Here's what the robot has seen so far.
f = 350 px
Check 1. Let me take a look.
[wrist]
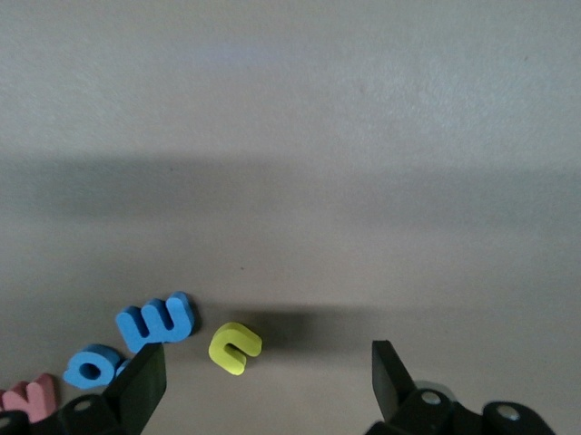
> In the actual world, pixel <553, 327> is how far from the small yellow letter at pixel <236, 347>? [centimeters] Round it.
18
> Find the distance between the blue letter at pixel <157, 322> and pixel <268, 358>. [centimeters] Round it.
6
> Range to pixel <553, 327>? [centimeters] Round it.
20
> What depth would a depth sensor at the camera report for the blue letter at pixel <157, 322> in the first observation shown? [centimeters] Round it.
18
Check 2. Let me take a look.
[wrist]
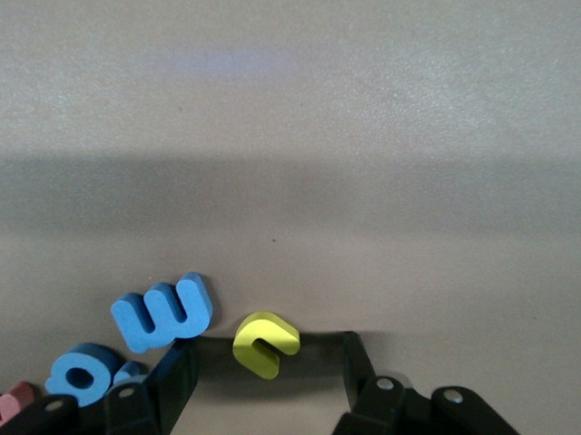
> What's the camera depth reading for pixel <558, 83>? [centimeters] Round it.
13
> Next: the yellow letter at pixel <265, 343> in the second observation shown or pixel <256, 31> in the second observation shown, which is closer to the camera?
pixel <256, 31> in the second observation shown
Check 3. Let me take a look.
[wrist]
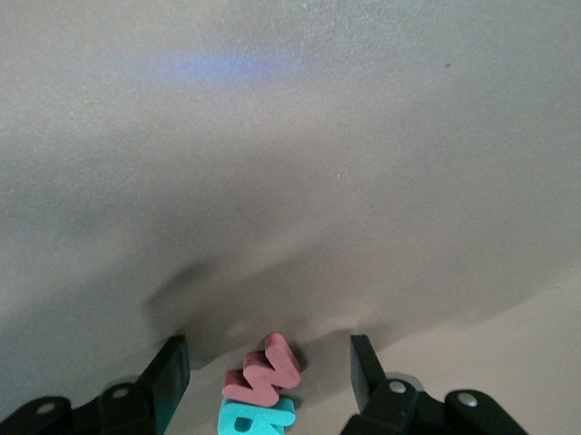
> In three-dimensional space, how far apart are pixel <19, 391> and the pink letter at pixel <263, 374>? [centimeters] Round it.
11
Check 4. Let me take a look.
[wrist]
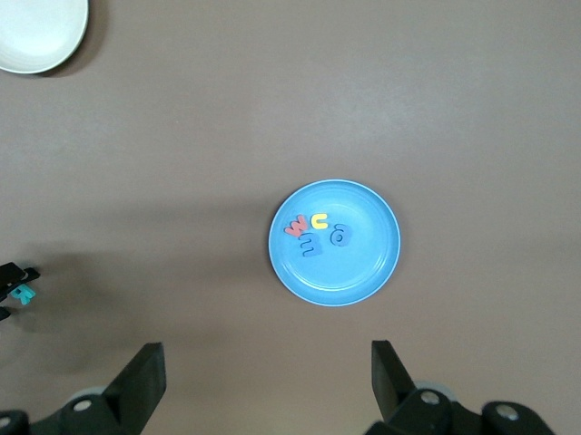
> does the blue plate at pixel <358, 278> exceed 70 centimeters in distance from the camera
no
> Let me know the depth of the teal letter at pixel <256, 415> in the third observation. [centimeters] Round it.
16
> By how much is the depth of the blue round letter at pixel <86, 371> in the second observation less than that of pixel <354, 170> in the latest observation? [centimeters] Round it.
38
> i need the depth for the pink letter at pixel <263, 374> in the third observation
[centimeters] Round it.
15
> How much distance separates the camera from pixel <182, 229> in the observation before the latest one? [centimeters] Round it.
13
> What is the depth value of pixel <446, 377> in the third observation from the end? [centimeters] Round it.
16
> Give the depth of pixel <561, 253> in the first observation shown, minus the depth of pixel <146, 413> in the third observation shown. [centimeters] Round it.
9
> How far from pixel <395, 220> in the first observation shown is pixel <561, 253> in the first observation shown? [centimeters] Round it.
9
